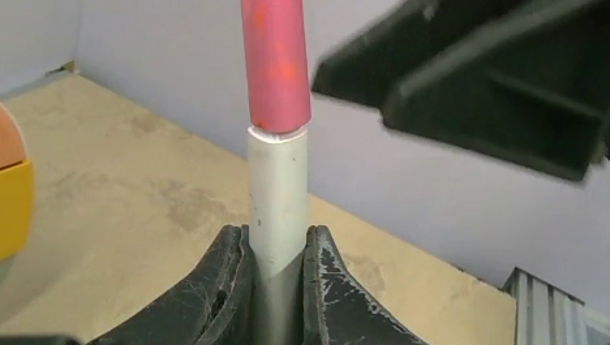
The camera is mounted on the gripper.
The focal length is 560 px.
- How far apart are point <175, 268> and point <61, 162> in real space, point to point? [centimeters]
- approx 20.6cm
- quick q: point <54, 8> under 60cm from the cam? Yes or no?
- no
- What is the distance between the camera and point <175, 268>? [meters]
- 0.584m or so.
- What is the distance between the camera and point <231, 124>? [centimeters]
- It's about 81.6cm away.
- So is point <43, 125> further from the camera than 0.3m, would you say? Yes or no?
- yes
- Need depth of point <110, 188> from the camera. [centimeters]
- That's 65.5cm.
